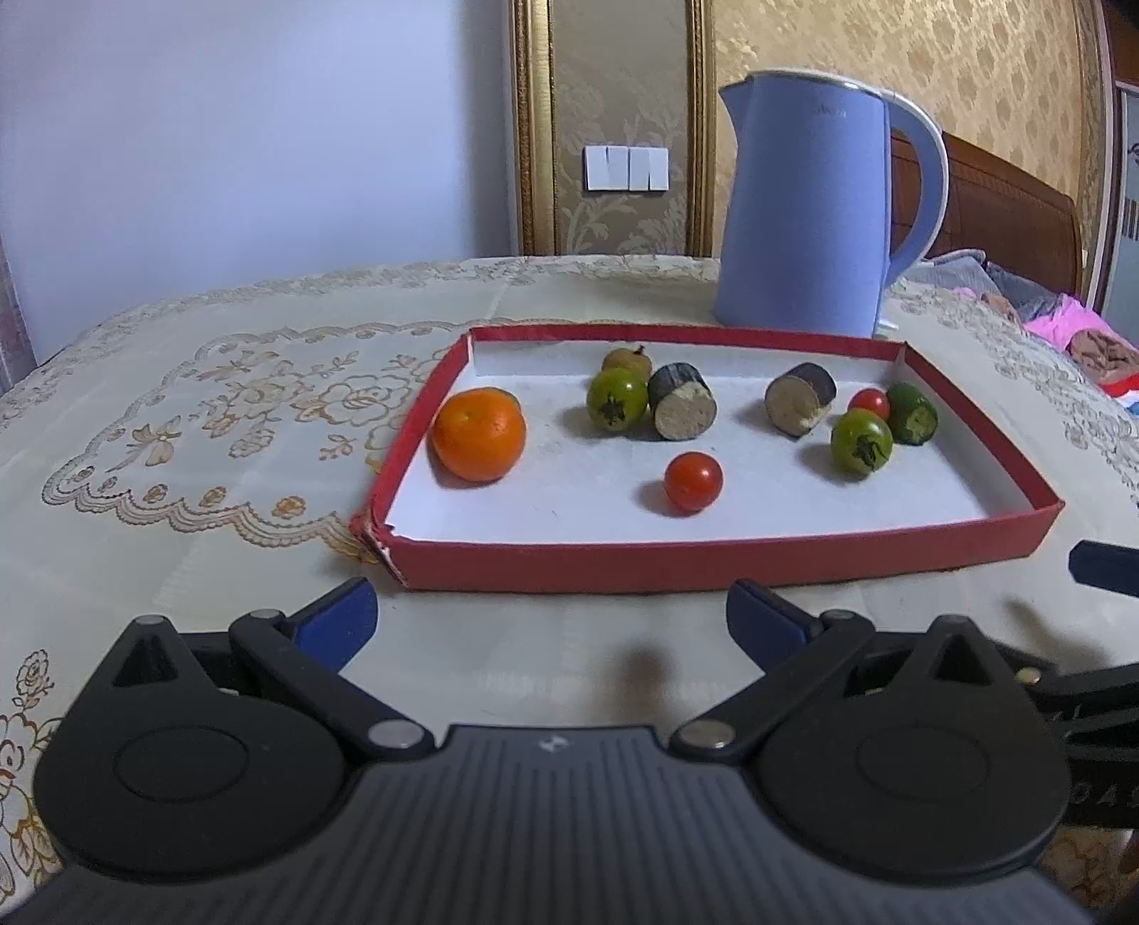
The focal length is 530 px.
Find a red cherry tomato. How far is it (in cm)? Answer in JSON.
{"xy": [694, 477], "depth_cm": 22.2}
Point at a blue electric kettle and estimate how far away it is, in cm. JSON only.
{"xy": [804, 255], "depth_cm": 35.6}
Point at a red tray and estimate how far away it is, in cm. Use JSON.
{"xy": [583, 515], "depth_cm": 23.2}
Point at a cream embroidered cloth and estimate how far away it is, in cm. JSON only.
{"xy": [187, 464], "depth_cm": 27.5}
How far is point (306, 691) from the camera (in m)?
0.068
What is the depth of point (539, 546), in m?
0.172
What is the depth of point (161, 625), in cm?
7.6
